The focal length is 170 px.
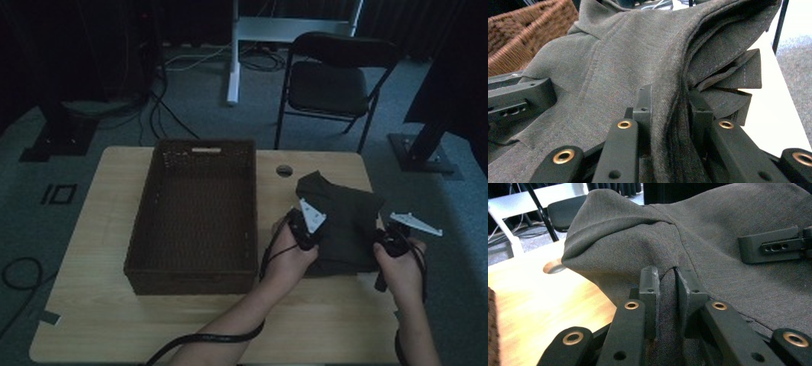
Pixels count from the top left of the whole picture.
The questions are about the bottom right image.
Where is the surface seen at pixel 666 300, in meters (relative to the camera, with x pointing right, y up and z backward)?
(0.009, -0.014, -0.091)

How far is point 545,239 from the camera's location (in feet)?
4.98

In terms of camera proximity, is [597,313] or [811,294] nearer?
[811,294]

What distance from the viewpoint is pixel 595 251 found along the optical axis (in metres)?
0.11

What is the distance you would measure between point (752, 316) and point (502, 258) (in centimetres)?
181.5

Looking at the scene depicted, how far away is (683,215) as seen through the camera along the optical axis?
163mm

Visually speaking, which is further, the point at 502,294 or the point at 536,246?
the point at 536,246

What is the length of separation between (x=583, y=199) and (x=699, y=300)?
1.17 meters

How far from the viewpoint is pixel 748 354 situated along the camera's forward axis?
0.05m

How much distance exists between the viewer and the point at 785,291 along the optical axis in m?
0.11

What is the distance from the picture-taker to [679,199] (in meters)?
1.31

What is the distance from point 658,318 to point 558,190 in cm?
178.8

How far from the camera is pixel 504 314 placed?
0.766 feet

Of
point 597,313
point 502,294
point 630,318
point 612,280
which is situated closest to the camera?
point 630,318

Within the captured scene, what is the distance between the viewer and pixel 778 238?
4.21 inches

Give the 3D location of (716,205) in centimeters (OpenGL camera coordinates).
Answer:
(6.4, 6.7, -15.9)

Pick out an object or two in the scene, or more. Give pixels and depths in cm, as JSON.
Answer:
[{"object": "grey garment", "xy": [649, 240], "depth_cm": 10.5}]

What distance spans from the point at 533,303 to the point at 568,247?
17.4 cm
